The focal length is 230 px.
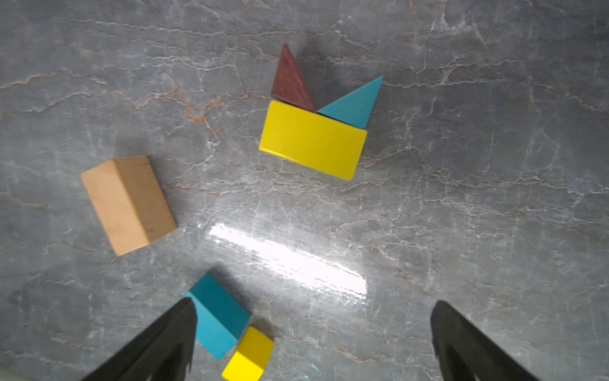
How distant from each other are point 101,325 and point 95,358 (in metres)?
0.035

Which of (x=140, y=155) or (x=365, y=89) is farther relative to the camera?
(x=140, y=155)

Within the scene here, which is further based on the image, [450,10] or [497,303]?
[497,303]

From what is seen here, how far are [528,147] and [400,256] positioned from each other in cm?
10.7

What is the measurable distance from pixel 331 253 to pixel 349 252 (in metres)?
0.014

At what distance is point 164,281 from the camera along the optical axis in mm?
206

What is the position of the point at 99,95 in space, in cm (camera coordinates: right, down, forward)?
(-16.1, -7.0, 18.4)

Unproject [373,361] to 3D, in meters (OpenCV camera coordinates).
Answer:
(0.056, 0.128, 0.191)

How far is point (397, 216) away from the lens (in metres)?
0.167

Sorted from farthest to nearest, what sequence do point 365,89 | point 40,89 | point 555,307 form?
point 40,89 → point 555,307 → point 365,89

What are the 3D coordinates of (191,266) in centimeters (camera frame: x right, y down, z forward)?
(-9.4, 5.9, 19.9)

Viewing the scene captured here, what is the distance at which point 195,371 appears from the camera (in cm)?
21.8

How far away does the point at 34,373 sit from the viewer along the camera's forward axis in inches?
9.63

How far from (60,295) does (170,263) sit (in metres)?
0.118

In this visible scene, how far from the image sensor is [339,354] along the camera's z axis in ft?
0.637

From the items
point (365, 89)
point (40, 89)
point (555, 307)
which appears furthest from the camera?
point (40, 89)

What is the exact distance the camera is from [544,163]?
148 mm

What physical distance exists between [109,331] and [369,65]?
307 millimetres

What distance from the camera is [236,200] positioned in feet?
0.600

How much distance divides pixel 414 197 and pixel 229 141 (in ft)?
0.460

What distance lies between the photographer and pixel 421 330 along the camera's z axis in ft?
0.591

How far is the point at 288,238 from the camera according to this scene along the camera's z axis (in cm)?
18.2
